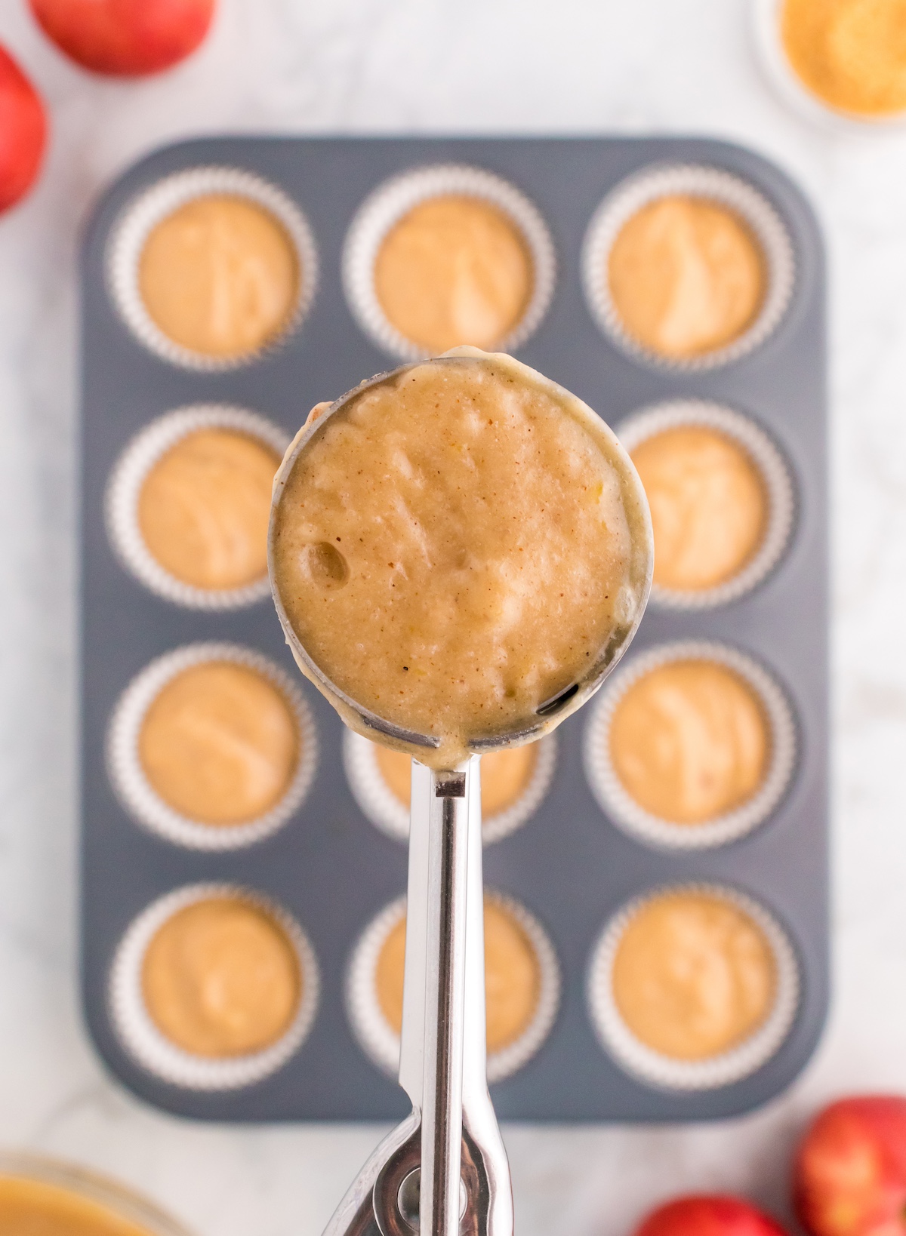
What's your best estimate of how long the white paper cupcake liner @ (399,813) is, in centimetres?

6.9 centimetres.

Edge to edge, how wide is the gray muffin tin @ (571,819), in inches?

10.4 inches.

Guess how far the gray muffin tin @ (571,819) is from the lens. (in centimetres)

54.7 centimetres.

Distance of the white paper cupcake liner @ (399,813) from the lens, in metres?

0.553 metres.

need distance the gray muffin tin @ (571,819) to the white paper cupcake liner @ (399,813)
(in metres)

0.062 metres.

